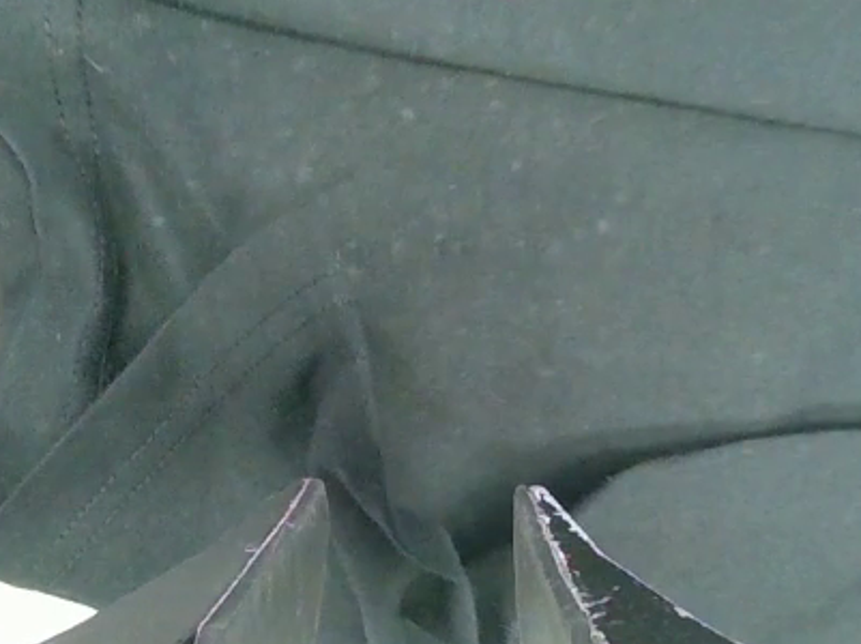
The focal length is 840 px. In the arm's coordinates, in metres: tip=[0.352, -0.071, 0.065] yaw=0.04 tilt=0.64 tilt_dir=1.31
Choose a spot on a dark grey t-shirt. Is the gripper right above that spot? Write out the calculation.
Dark grey t-shirt: at (677, 183)
Going straight down, the gripper lands at: (380, 414)
Error right in the image ≈ 0.073 m
Error up in the image ≈ 0.053 m
Image right, in the arm's axes = (cos(yaw), sin(yaw)) = (cos(0.04), sin(0.04)) = (0.999, 0.040)
Image up, in the arm's axes = (-sin(yaw), cos(yaw)) = (-0.040, 0.999)
Move = error right × image right + error up × image up = 0.073 × (0.999, 0.040) + 0.053 × (-0.040, 0.999) = (0.071, 0.056) m
Goal = tip + move = (0.352, -0.071) + (0.071, 0.056) = (0.423, -0.015) m
Length of the move = √(0.071² + 0.056²) = 0.090 m
Lined up (within 0.02 m)? 0.090 ≥ 0.02, so no
